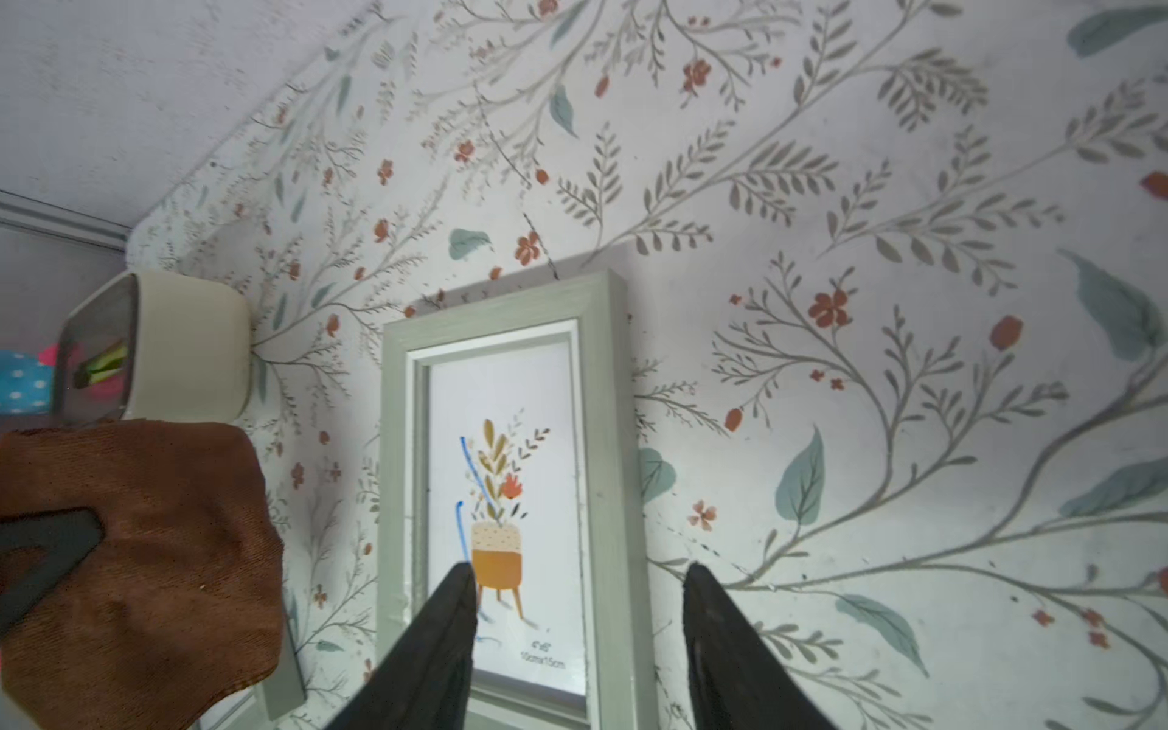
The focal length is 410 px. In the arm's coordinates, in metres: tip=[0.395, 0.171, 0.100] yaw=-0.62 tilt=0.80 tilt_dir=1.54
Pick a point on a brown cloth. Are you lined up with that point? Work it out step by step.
Brown cloth: at (145, 569)
Where the gripper would land if lowered vertically: (683, 523)
Error right in the picture ≈ -0.210 m
Error up in the picture ≈ -0.023 m
Picture right, in the arm's axes = (cos(yaw), sin(yaw)) = (cos(-0.62), sin(-0.62)) = (0.814, -0.581)
Picture up, in the arm's axes = (-sin(yaw), cos(yaw)) = (0.581, 0.814)
Move = error right × picture right + error up × picture up = -0.210 × (0.814, -0.581) + (-0.023) × (0.581, 0.814) = (-0.184, 0.103) m
New position = tip + move = (0.395, 0.171) + (-0.184, 0.103) = (0.211, 0.274) m
Length of the move = √((-0.184)² + 0.103²) = 0.211 m
Lined up (within 0.02 m)? 0.211 ≥ 0.02, so no
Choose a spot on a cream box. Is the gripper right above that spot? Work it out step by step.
Cream box: at (184, 348)
Where the gripper would land if lowered vertically: (683, 523)
Error right in the picture ≈ -0.354 m
Error up in the picture ≈ 0.089 m
Picture right, in the arm's axes = (cos(yaw), sin(yaw)) = (cos(-0.62), sin(-0.62)) = (0.814, -0.581)
Picture up, in the arm's axes = (-sin(yaw), cos(yaw)) = (0.581, 0.814)
Move = error right × picture right + error up × picture up = -0.354 × (0.814, -0.581) + 0.089 × (0.581, 0.814) = (-0.236, 0.278) m
New position = tip + move = (0.395, 0.171) + (-0.236, 0.278) = (0.159, 0.449) m
Length of the move = √((-0.236)² + 0.278²) = 0.365 m
Lined up (within 0.02 m)? 0.365 ≥ 0.02, so no
